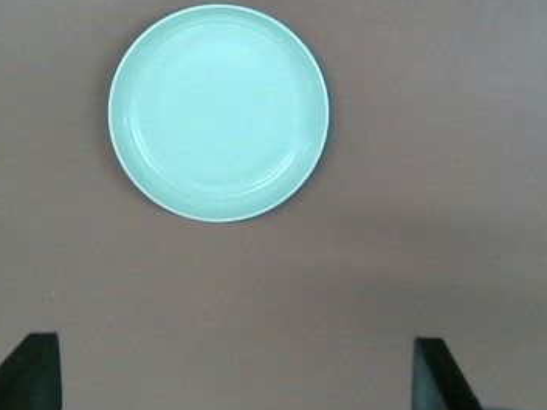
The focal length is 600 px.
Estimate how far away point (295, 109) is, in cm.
56.5
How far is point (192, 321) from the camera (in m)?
0.592
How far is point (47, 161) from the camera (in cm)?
55.8
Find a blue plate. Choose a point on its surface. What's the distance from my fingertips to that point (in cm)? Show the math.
Where the fingertips would meet: at (241, 350), depth ~ 16.4 cm
Blue plate: at (217, 98), depth ~ 56.1 cm
Ahead = object depth - fingertip depth = 56.1 - 16.4 = 39.7 cm
Right of the fingertips ~ -4.8 cm
Down from the fingertips ~ -9.2 cm
Straight-line distance = sqrt(ahead**2 + right**2 + down**2) = sqrt(39.7**2 + (-4.8)**2 + (-9.2)**2) = 41.0 cm
